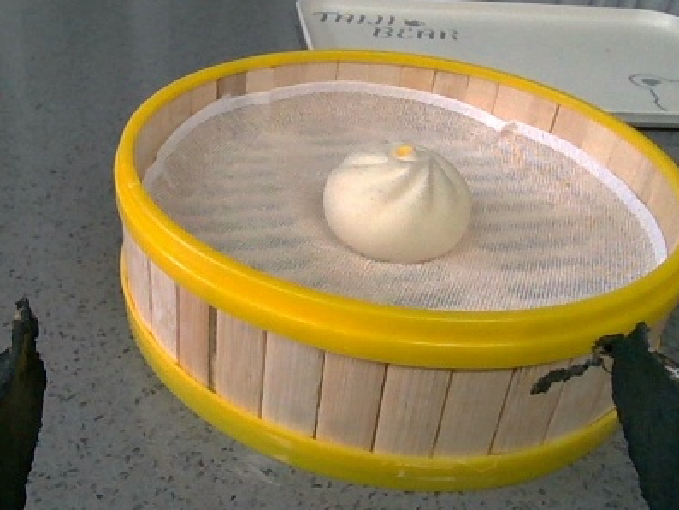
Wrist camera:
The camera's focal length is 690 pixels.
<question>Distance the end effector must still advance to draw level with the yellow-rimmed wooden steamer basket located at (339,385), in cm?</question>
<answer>6.5 cm</answer>
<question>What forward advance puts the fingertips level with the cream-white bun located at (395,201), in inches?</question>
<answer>5.7 in</answer>
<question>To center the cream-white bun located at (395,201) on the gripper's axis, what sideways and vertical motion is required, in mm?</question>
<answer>41 mm to the right / 51 mm down</answer>
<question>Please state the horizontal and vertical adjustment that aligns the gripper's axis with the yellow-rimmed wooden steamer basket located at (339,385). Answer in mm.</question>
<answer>13 mm to the right / 66 mm down</answer>
